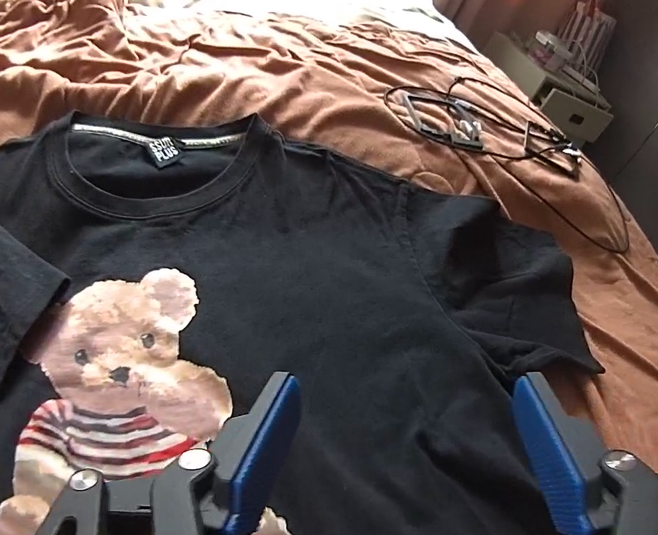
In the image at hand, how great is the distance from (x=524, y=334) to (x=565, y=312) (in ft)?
0.24

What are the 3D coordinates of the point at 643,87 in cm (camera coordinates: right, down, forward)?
(109.7, -67.0, 104.9)

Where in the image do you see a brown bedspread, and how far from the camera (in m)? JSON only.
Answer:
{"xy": [281, 62], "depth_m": 0.451}

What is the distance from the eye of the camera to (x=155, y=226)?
30.3 cm

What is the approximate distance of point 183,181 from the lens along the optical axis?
1.077ft

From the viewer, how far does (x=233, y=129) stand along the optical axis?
14.61 inches

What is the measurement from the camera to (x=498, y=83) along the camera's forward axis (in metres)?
0.64

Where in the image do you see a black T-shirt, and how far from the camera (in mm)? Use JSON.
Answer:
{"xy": [294, 261], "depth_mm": 321}

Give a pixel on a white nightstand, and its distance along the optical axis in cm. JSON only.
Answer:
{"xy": [566, 89], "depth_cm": 107.9}

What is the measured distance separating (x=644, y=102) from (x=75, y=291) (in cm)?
163.7

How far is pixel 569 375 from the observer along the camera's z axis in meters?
0.31

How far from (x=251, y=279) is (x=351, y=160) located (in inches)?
6.44

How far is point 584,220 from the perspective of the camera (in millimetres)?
441

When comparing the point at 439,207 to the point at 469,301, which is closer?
the point at 469,301

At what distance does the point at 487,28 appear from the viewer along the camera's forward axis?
1.23 meters

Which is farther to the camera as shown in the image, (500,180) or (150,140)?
(500,180)

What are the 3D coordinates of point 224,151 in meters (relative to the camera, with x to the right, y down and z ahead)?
(-0.098, -0.105, 0.358)

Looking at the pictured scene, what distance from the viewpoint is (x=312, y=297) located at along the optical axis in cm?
30.3

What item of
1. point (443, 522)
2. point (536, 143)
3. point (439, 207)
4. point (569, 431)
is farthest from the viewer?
point (536, 143)

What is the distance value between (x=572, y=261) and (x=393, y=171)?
23.8 cm
